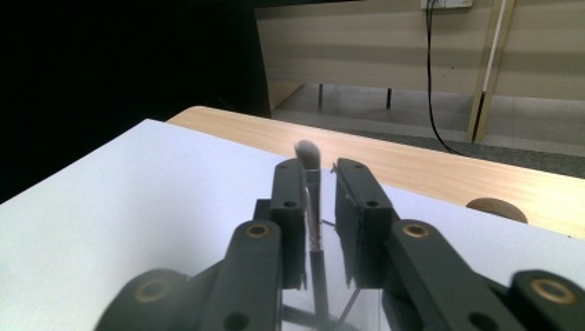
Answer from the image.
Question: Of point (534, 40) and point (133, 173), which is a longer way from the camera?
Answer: For point (534, 40) versus point (133, 173), the deeper object is point (534, 40).

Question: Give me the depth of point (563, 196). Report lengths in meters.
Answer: The distance between the lens and point (563, 196) is 0.280 meters.

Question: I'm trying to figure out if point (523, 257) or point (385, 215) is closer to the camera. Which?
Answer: For point (523, 257) versus point (385, 215), closer to the camera is point (385, 215).

